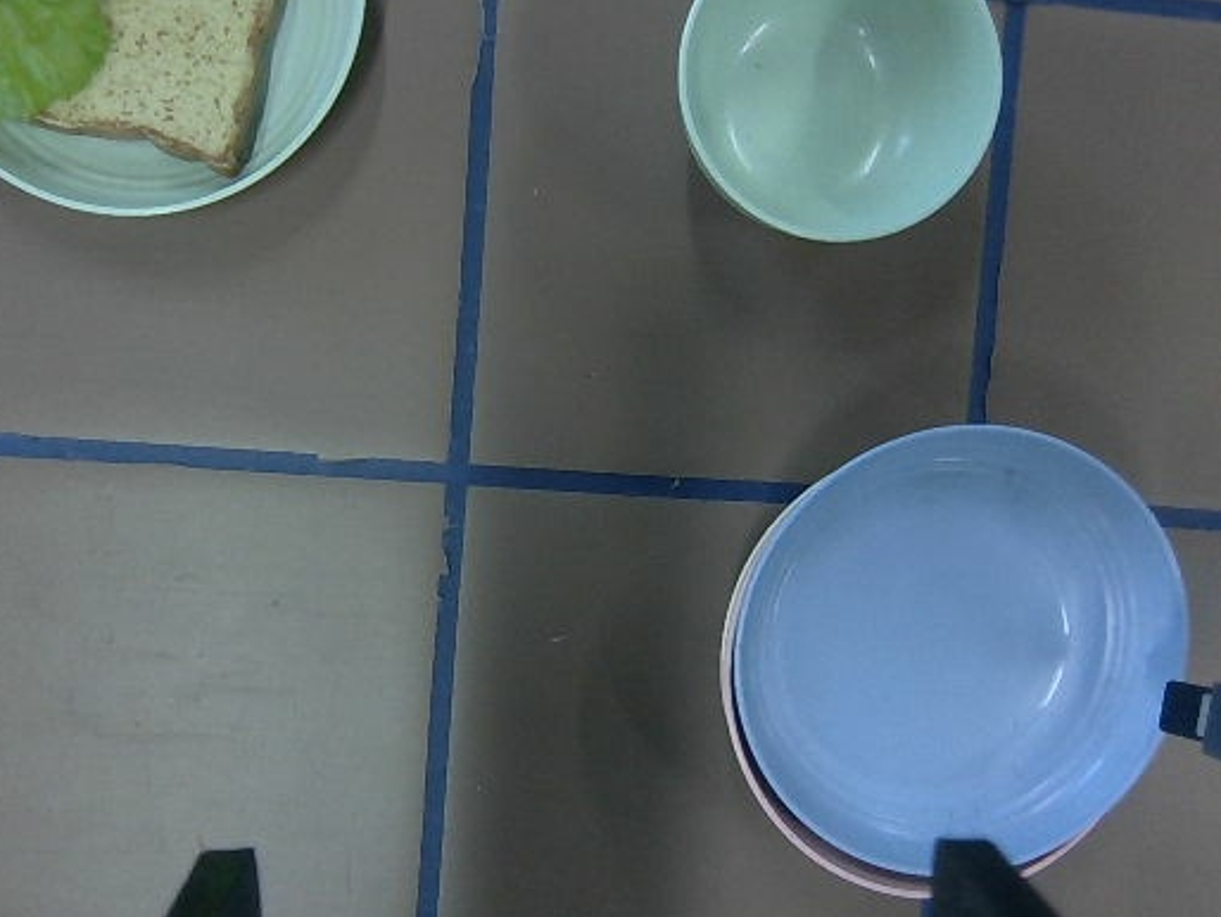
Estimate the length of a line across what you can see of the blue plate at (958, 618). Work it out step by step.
Physical size ≈ 20.1 cm
Edges: (732, 680), (1186, 615)
Size in pixels = √((1186 - 732)² + (680 - 615)²) = 459 px
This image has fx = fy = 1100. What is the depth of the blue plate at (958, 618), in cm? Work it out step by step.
Distance = focal length × physical size / size in pixels = 1100 × 20.1 / 459 = 48.2 cm
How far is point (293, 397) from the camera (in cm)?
50.4
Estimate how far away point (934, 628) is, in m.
0.515
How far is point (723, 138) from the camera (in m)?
0.502
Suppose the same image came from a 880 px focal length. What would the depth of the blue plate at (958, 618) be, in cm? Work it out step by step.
Distance = focal length × physical size / size in pixels = 880 × 20.1 / 459 = 38.5 cm
